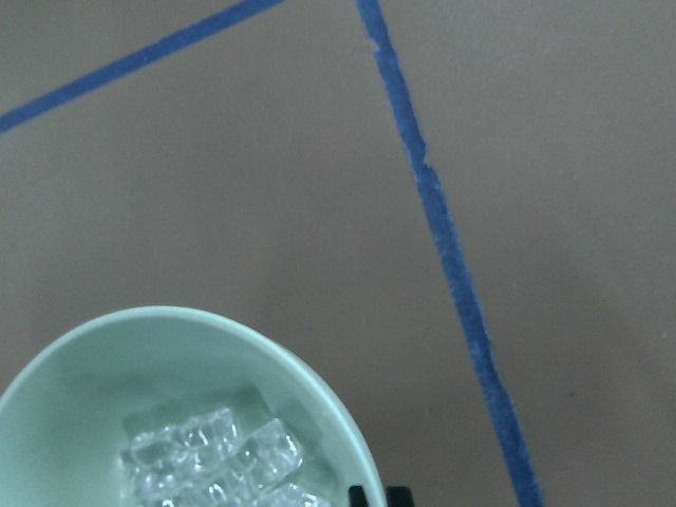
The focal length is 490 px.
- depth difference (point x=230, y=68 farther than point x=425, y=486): 0.04 metres
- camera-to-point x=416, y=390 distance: 0.21 metres
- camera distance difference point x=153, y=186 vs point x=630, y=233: 0.05 metres
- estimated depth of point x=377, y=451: 0.21 metres
